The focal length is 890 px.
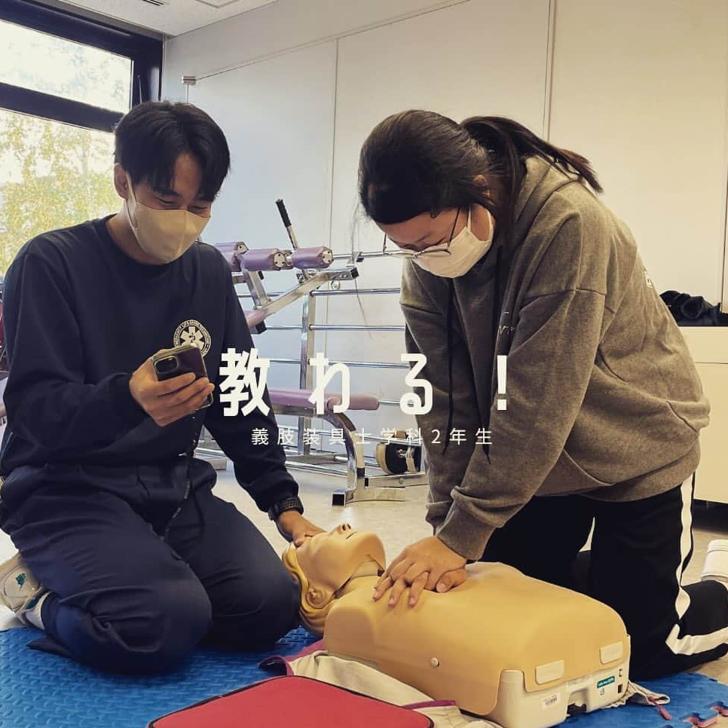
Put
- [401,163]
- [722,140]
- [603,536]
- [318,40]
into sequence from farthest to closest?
[318,40]
[722,140]
[603,536]
[401,163]

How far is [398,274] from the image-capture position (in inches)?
196

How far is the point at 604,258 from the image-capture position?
1431 mm

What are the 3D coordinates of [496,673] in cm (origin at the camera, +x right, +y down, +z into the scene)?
(20, 47, 134)

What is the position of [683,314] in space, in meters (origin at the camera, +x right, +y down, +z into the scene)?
(1.28, -0.20, 3.57)

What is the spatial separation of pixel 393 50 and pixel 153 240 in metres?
3.66

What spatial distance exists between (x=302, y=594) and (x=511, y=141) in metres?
0.97

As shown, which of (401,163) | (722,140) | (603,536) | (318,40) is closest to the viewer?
(401,163)

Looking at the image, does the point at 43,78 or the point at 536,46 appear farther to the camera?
the point at 43,78

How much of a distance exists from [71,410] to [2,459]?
0.31 m

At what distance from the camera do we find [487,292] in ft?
5.20

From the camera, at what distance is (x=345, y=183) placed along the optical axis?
5.30m

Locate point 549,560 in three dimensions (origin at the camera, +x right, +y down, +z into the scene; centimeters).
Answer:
(38, 40, 183)

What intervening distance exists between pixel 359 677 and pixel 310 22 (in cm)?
481

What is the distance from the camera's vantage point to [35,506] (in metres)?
1.74

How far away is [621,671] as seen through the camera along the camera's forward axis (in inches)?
59.9

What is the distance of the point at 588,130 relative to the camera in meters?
4.23

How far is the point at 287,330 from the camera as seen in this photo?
221 inches

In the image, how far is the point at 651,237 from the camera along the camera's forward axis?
401 cm

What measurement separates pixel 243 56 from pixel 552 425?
16.8ft

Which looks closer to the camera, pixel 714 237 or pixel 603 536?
pixel 603 536

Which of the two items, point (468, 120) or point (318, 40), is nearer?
point (468, 120)

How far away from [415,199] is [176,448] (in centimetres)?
80
